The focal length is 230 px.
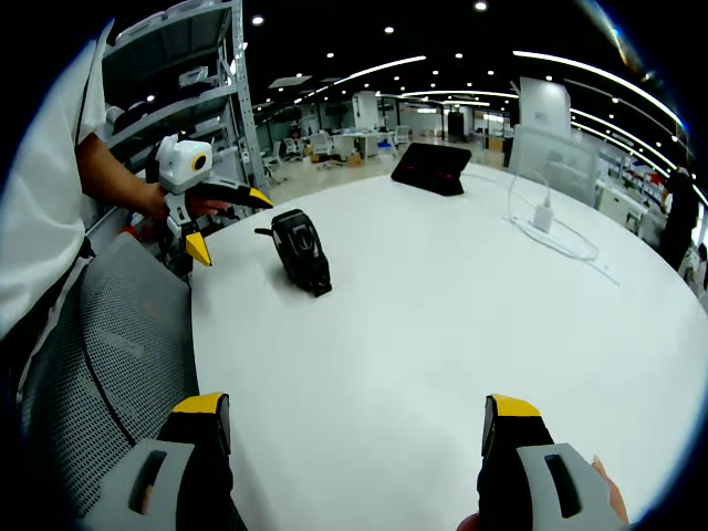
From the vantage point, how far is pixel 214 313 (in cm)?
25.0

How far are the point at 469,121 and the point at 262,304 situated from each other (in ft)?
21.336

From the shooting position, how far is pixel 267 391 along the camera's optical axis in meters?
0.171

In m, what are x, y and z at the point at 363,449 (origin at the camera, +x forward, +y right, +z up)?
(0.131, 0.004, -0.115)

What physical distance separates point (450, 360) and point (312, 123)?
6156 mm

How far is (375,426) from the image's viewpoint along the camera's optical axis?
0.144 m

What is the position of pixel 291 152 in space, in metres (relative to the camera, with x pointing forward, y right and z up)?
(4.553, -1.480, 2.938)

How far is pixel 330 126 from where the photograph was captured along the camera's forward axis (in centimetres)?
492.1

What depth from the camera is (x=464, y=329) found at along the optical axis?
203 mm

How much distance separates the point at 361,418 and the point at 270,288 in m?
0.193

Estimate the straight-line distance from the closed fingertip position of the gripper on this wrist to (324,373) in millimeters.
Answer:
67

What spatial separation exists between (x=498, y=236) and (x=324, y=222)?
12.00 inches

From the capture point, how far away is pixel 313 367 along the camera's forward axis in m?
0.189

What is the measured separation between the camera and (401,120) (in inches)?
191.87

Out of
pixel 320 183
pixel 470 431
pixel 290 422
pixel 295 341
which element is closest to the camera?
pixel 470 431

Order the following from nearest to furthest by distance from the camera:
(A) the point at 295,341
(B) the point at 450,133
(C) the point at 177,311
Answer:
1. (A) the point at 295,341
2. (C) the point at 177,311
3. (B) the point at 450,133

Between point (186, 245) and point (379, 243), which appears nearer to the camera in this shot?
point (186, 245)

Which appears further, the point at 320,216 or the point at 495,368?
the point at 320,216

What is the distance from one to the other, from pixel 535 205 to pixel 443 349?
52.6 centimetres

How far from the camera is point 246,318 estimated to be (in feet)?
0.789

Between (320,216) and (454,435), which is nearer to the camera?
(454,435)

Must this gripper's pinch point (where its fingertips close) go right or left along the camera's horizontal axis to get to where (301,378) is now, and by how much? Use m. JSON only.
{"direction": "left", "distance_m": 0.050}

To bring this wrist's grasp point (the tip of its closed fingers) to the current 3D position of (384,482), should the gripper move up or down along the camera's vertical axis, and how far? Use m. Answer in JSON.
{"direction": "down", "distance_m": 0.069}

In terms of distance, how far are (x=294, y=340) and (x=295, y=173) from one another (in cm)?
415.8

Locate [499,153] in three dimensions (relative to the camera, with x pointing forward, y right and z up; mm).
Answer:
(3917, 3162, 2872)

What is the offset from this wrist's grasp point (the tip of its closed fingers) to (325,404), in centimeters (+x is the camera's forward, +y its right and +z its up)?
(3.6, -2.8, -3.2)

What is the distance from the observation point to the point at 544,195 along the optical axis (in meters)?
0.522
